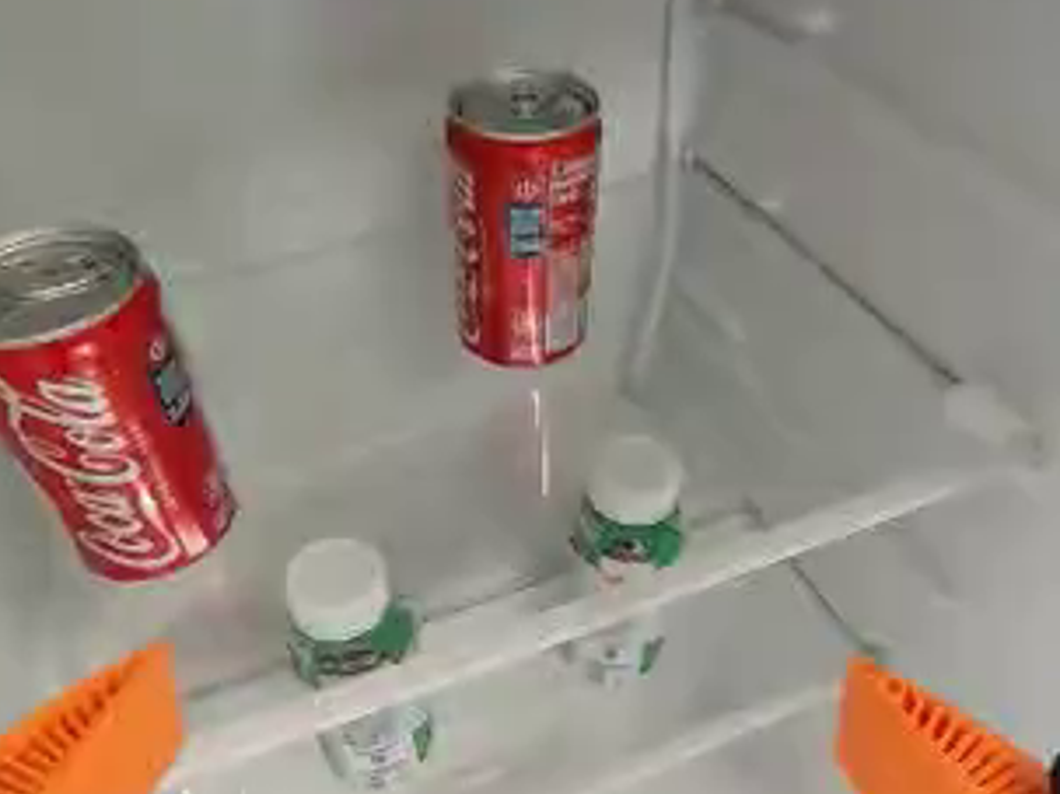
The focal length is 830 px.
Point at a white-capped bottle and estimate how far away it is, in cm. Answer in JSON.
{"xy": [355, 627], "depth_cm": 32.0}
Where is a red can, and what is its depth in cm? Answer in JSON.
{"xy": [57, 341], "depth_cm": 21.0}
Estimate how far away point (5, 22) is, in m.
0.32
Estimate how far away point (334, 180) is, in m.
0.41
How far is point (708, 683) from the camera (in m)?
0.48
